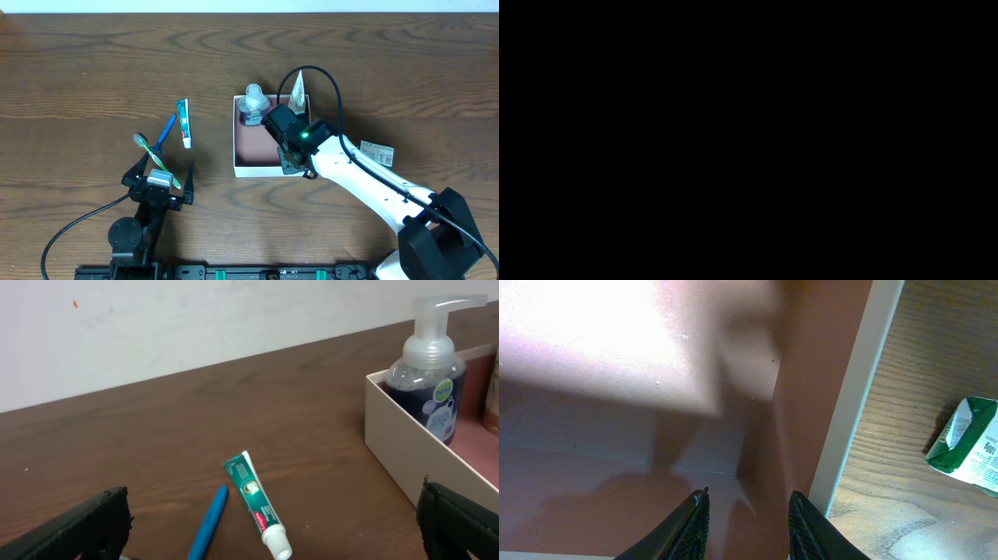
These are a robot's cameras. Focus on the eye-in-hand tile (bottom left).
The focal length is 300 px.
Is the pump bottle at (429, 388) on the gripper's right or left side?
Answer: right
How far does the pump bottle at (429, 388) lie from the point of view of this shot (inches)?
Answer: approximately 10.5 inches
